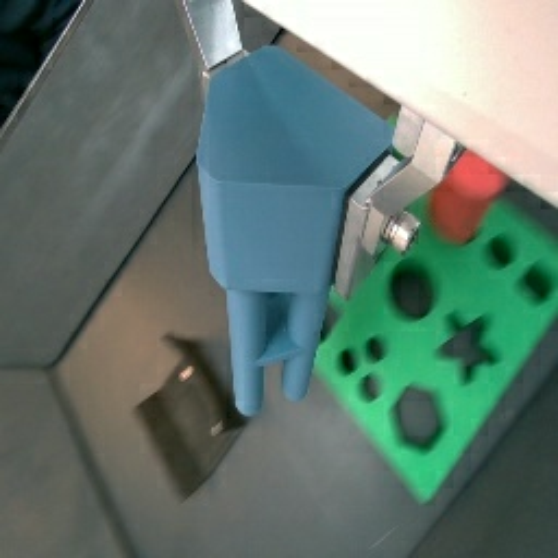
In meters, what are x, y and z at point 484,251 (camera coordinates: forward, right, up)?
(0.355, 0.223, 0.022)

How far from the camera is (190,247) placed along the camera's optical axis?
0.524 m

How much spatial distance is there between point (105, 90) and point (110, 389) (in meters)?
0.338

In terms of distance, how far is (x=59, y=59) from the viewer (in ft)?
1.555

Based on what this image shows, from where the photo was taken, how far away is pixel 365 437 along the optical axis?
40.6cm

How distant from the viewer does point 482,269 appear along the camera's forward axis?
0.352 meters

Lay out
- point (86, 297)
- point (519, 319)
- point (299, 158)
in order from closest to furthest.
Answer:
1. point (299, 158)
2. point (519, 319)
3. point (86, 297)

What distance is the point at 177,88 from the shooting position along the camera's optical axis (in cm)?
51.6

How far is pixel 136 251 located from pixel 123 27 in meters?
0.248

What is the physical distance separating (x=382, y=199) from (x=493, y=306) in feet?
1.019

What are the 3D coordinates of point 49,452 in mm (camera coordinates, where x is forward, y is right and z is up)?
(511, -340, -198)

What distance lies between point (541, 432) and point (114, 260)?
1.916ft

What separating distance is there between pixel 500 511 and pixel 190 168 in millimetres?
514

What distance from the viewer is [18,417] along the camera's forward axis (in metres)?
0.525

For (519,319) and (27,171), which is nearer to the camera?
(519,319)

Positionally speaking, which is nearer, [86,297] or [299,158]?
[299,158]

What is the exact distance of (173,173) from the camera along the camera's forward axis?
21.30 inches

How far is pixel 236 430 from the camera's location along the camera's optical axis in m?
0.451

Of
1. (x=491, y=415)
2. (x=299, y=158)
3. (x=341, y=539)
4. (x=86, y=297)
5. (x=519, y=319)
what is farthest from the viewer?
(x=86, y=297)

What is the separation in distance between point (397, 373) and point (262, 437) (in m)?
0.186

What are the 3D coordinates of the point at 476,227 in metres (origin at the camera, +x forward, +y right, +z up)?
(0.361, 0.217, 0.041)

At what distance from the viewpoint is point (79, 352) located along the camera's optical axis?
1.829 ft

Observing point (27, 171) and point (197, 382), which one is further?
point (27, 171)
